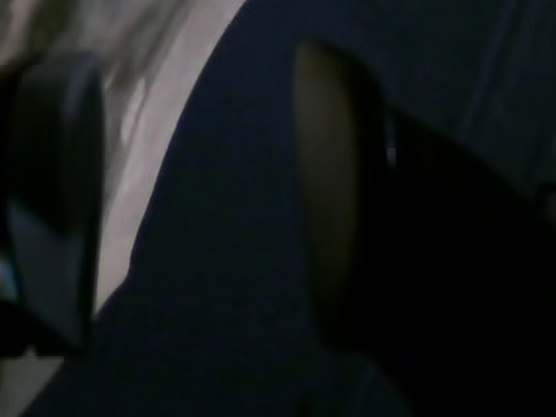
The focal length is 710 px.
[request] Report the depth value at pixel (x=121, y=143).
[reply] Maybe 0.214 metres.
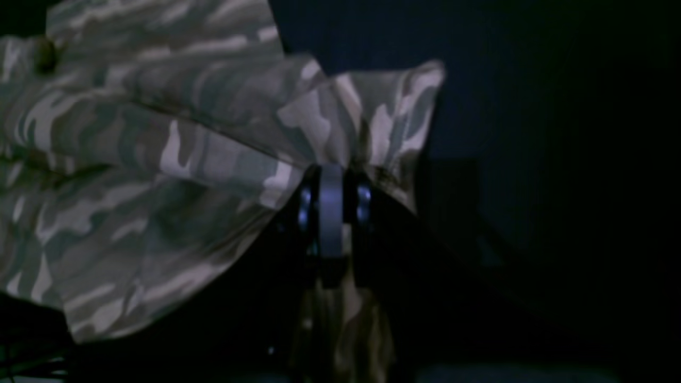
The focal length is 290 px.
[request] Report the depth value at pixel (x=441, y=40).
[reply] Maybe 0.182 metres.
